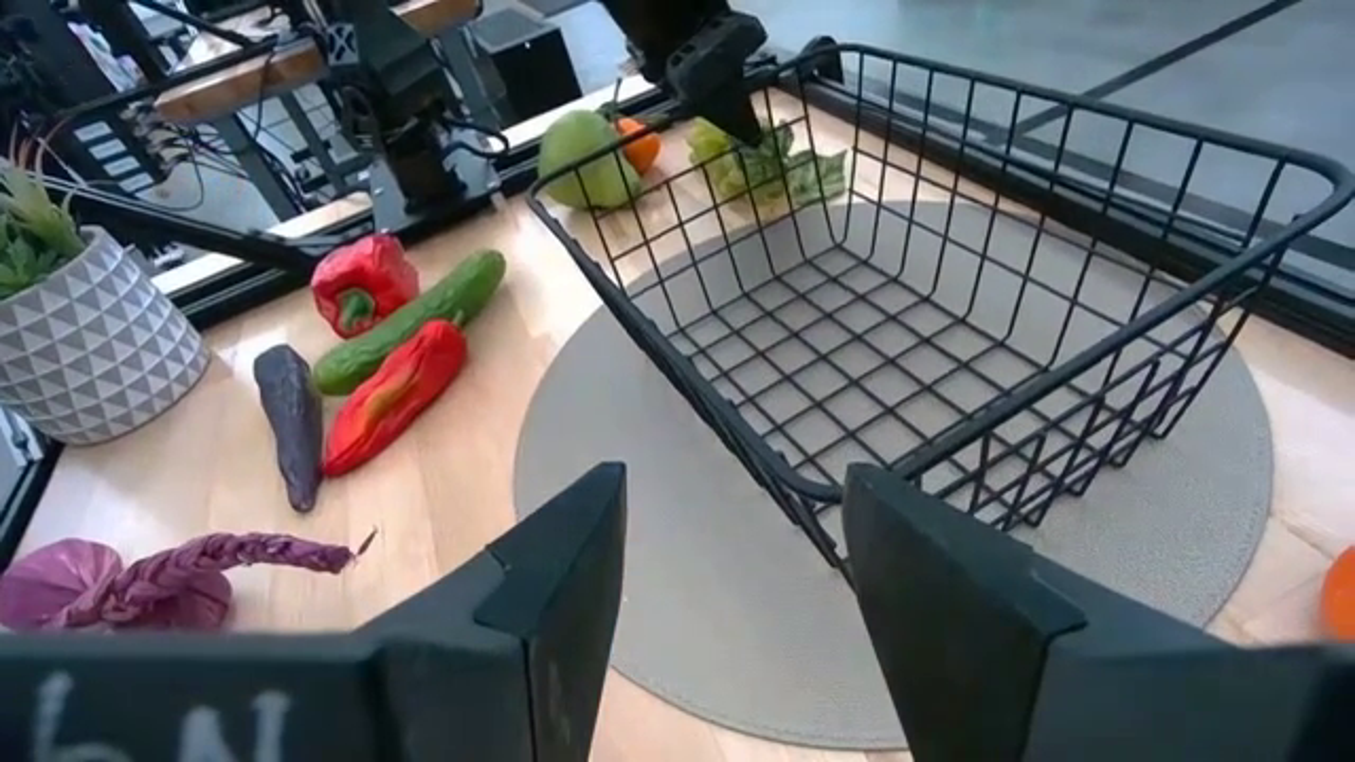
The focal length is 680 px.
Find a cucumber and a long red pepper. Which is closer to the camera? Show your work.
Cucumber: at (458, 295), depth ≈ 49.9 cm
Long red pepper: at (420, 369), depth ≈ 44.3 cm
Comparison: 44.3 < 49.9
Answer: long red pepper
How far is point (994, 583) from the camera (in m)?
0.066
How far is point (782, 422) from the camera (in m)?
0.354
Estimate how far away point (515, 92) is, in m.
2.839
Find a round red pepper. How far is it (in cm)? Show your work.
Location: (365, 282)
Edges: (321, 310), (404, 255)
Apparent size = √((404 - 321)² + (310 - 255)²) = 100 px
Actual size ≈ 7.4 cm
Depth = focal length · actual size / apparent size = 680 · 7.4 / 100 = 50.3 cm
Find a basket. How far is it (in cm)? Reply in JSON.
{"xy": [962, 327], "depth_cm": 37.7}
